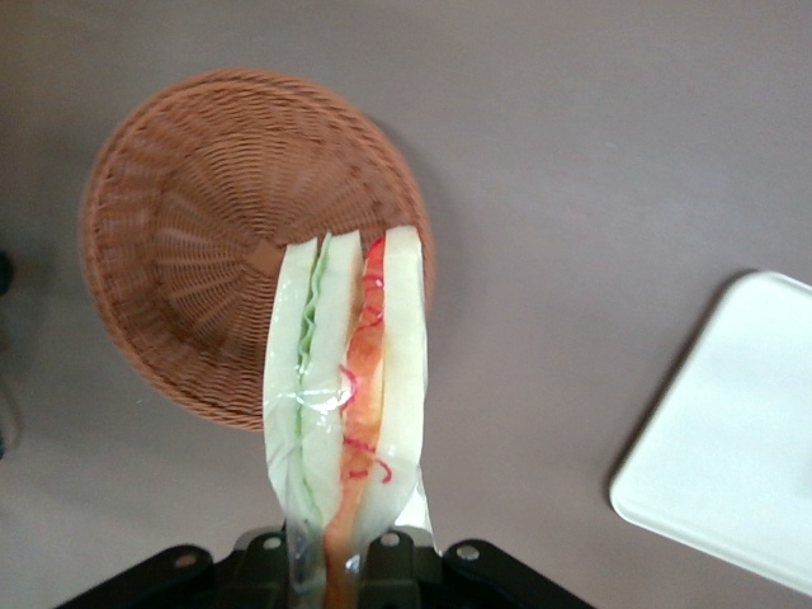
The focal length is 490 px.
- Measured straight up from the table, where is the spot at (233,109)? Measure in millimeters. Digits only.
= 37
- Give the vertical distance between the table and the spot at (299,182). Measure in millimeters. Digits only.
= 17
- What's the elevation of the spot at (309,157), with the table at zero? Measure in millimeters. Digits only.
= 17
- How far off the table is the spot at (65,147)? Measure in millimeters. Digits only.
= 0
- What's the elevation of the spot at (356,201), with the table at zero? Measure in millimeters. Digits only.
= 17
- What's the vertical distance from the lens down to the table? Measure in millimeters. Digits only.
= 437
